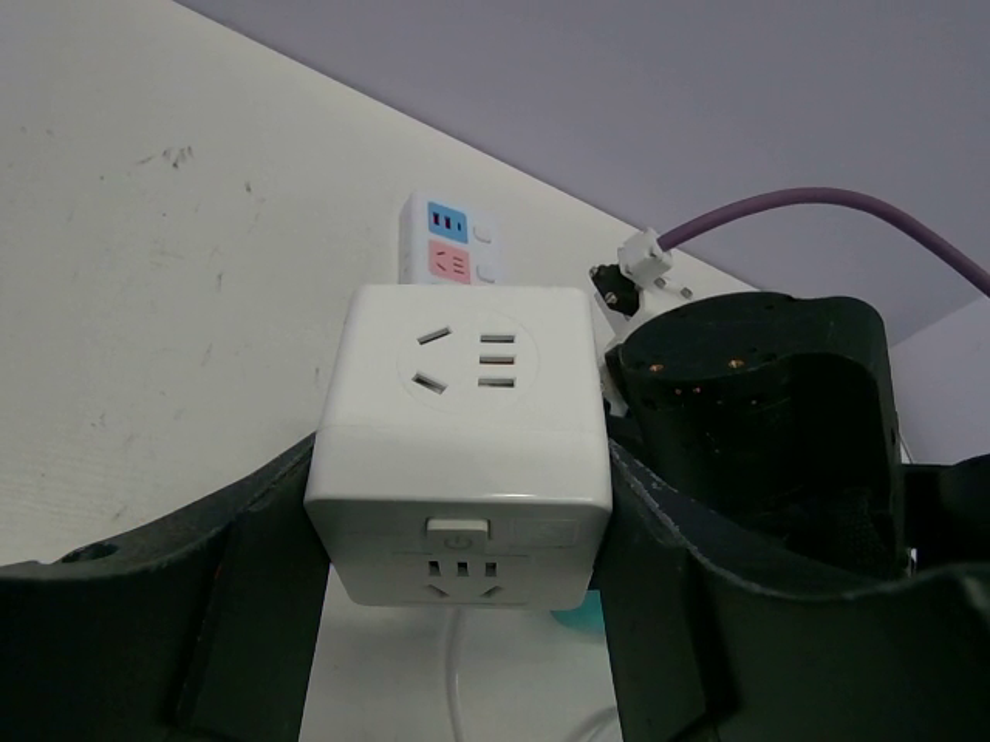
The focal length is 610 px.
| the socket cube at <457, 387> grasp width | 2.2 in. |
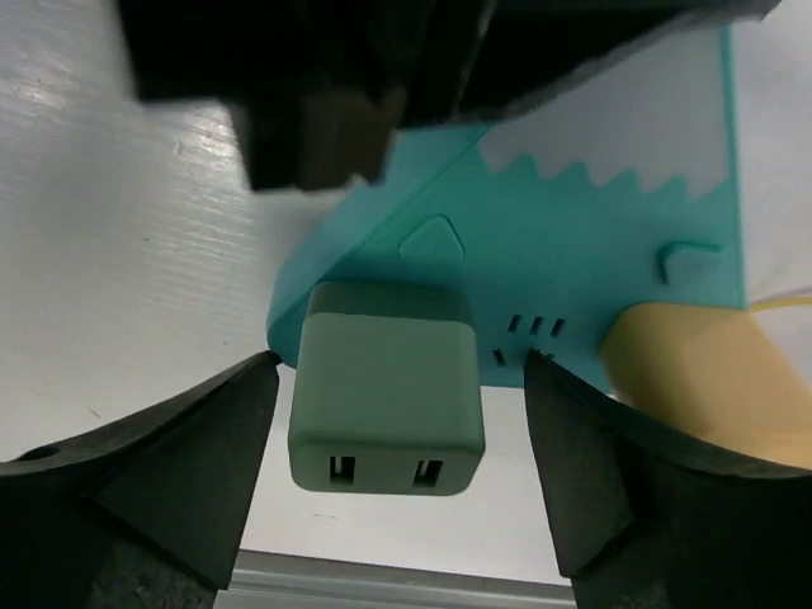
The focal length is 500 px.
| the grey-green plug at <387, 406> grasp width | 1.6 in. |
